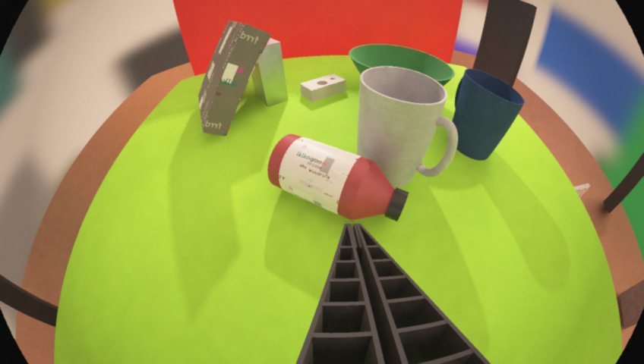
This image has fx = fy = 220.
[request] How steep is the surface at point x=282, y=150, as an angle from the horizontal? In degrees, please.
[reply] 21°
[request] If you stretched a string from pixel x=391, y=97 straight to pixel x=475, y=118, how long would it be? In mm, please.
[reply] 122 mm
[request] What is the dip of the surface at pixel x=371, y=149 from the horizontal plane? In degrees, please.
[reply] 88°
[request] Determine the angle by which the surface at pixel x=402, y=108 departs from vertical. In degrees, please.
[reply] 0°
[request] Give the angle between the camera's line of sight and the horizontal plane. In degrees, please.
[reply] 51°
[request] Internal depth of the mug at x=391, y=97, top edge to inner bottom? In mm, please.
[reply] 112 mm
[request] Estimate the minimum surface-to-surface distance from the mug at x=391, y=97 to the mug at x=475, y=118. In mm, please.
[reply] 75 mm
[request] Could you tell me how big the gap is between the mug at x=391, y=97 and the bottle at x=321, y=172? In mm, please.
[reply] 6 mm
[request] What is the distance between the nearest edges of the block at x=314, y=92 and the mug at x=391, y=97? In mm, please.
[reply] 148 mm
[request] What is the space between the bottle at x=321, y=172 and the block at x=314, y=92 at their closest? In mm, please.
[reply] 154 mm
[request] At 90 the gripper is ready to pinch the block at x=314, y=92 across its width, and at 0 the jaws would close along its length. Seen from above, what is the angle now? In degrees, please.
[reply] 35°
